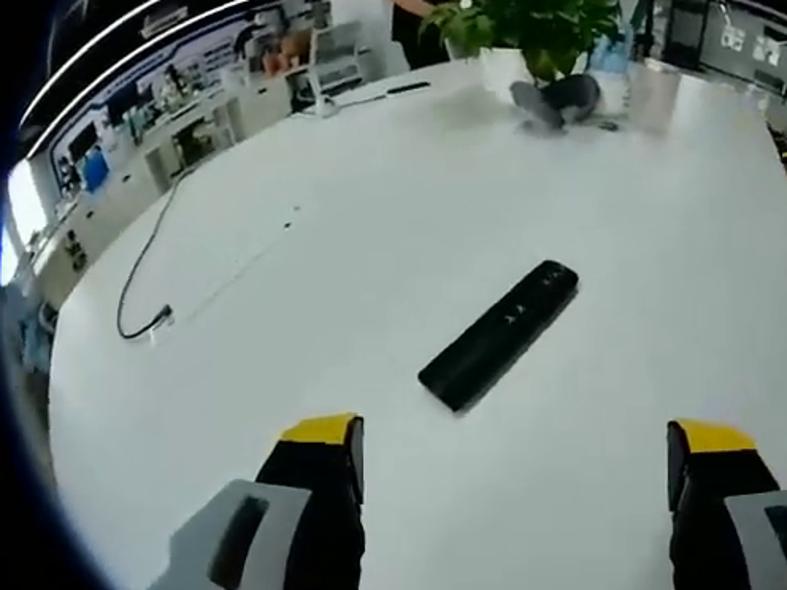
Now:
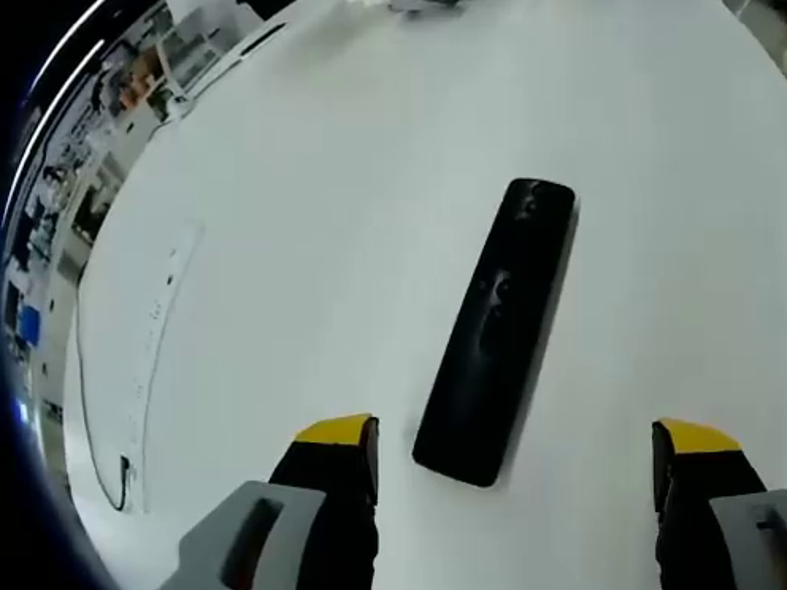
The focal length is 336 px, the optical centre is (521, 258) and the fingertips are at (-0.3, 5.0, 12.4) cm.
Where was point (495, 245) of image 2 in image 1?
[519, 289]
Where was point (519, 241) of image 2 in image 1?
[533, 291]
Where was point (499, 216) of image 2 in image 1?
[527, 276]
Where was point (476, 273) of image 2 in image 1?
[502, 300]
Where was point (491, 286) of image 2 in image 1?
[507, 308]
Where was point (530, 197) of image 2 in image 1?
[553, 273]
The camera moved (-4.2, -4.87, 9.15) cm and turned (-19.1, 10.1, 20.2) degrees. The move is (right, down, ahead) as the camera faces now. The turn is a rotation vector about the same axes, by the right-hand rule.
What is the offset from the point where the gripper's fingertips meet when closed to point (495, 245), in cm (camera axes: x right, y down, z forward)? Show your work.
In image 1: (519, 289)
Lens distortion: small
Corrected for the turn = (519, 289) rotated by (19.1, -10.1, -20.2) degrees = (450, 187)
Parallax in y = 187 - 245 = -58 px
Pixels from centre = 187 - 258 = -71 px
Depth = (focal length * move down - pixels from centre * move ahead) / parallax = (336 * (-4.87) - (-71) * 9.15) / (-58) = (-1636.32 - (-649.65)) / (-58) = -986.67 / (-58) = 17.0 cm
Right of the camera = (x - centre x) * depth / focal length = (495 - 521) * 17.0 / 336 = -1.3 cm
Down from the camera = (y - centre y) * depth / focal length = (245 - 258) * 17.0 / 336 = -0.7 cm
Offset = (right, down, depth) - fingertips = (-1.3, -0.7, 17.0) - (-0.3, 5.0, 12.4) = (-1.0, -5.7, 4.6) cm
Between the fingers? no
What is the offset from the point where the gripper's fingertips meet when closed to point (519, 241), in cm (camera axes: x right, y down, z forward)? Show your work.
In image 1: (533, 291)
Lens distortion: small
Corrected for the turn = (533, 291) rotated by (19.1, -10.1, -20.2) degrees = (465, 184)
Parallax in y = 184 - 241 = -57 px
Pixels from centre = 184 - 258 = -74 px
Depth = (focal length * move down - pixels from centre * move ahead) / parallax = (336 * (-4.87) - (-74) * 9.15) / (-57) = (-1636.32 - (-677.1)) / (-57) = -959.22 / (-57) = 16.8 cm
Right of the camera = (x - centre x) * depth / focal length = (519 - 521) * 16.8 / 336 = -0.1 cm
Down from the camera = (y - centre y) * depth / focal length = (241 - 258) * 16.8 / 336 = -0.9 cm
Offset = (right, down, depth) - fingertips = (-0.1, -0.9, 16.8) - (-0.3, 5.0, 12.4) = (0.2, -5.9, 4.4) cm
Between the fingers? no
